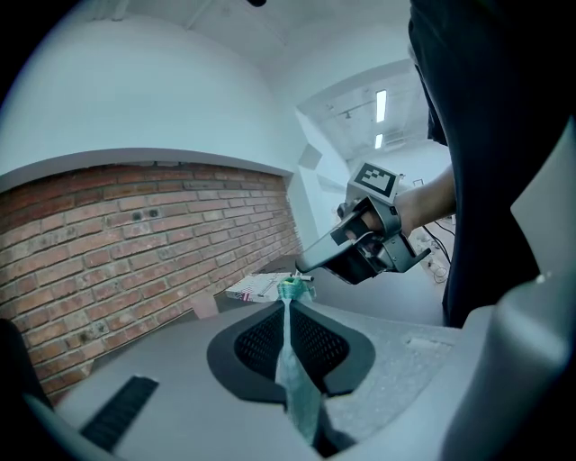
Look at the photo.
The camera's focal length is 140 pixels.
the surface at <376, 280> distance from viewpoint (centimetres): 39
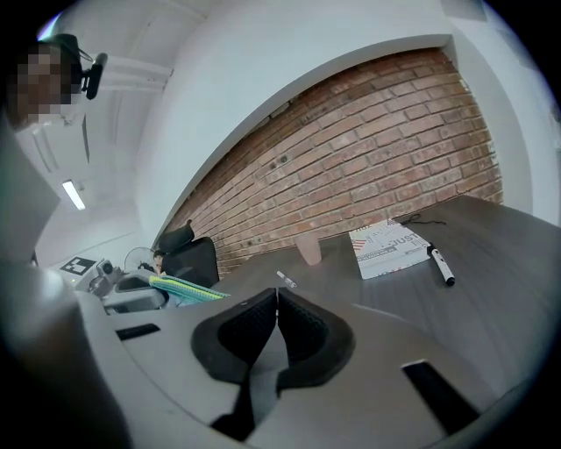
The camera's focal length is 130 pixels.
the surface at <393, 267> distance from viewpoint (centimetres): 23
